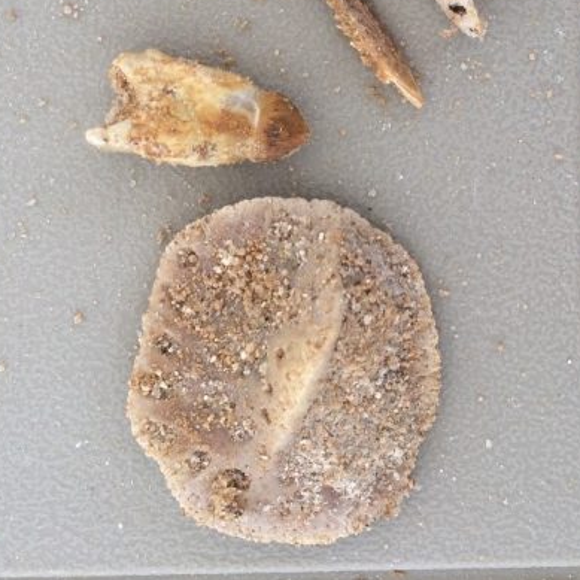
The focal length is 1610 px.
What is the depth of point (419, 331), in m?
0.180
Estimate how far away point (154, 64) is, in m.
0.175
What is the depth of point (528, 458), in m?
0.183
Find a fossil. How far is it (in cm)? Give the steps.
Pixel: (285, 372)
Opposite edges: (285, 200), (288, 541)
Span in pixels = sqrt((288 - 285)^2 + (541 - 200)^2) = 341 px
Actual span ≈ 3.8 cm
Distance from the camera = focal length * actual span / span in pixels = 1610 * 3.8 / 341 = 17.9 cm
